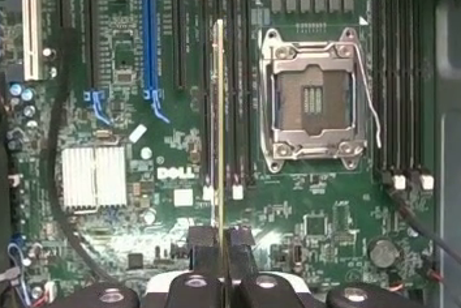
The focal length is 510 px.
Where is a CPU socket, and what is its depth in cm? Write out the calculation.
Position in the image: (313, 106)
Opposite edges: (312, 42), (315, 158)
Size in pixels = √((315 − 312)² + (158 − 42)²) = 116 px
Actual size ≈ 8.3 cm
Depth = focal length × actual size ÷ size in pixels = 510 × 8.3 ÷ 116 = 36.5 cm
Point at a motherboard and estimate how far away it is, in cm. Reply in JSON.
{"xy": [246, 59], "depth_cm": 36.7}
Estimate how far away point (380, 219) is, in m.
0.377
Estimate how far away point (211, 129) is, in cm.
36.9
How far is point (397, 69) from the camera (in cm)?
37.1
